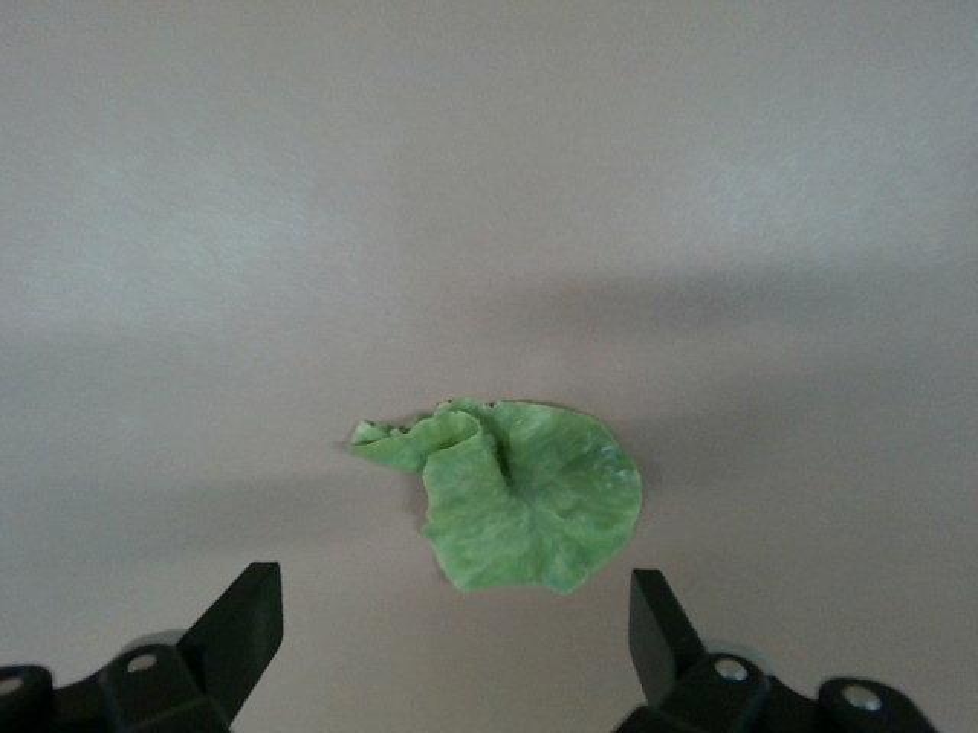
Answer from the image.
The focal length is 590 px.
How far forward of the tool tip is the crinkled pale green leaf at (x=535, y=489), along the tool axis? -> 14.9 cm.
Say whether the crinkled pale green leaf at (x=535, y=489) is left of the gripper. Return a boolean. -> False
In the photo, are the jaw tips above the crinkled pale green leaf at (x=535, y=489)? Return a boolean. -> False.
